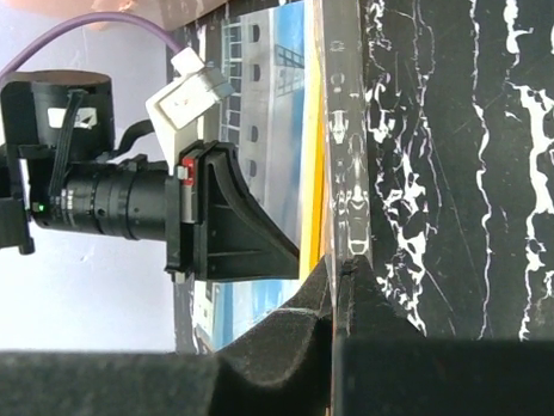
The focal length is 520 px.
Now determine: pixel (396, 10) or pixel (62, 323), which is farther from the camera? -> pixel (62, 323)
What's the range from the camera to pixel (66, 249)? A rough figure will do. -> 32 in
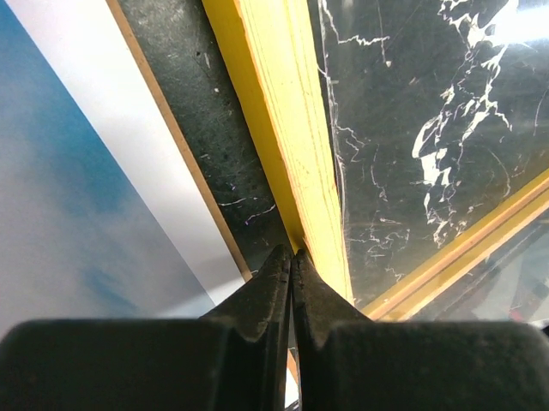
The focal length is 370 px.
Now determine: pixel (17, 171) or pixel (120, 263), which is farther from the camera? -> pixel (120, 263)
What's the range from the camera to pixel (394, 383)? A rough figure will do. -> 1 in
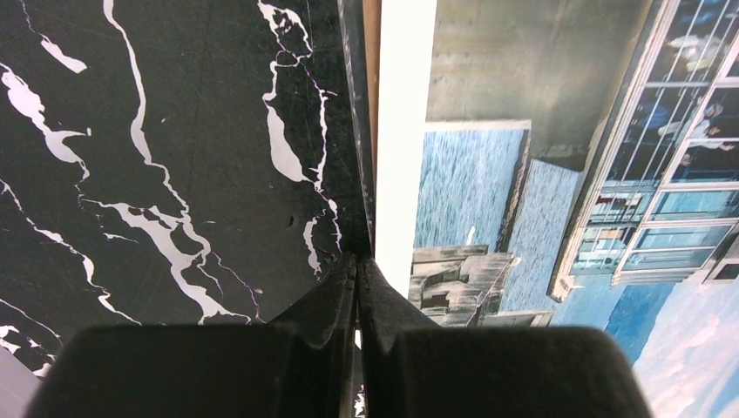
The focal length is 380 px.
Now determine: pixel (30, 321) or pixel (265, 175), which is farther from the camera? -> pixel (30, 321)
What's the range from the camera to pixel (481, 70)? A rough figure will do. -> 4 in
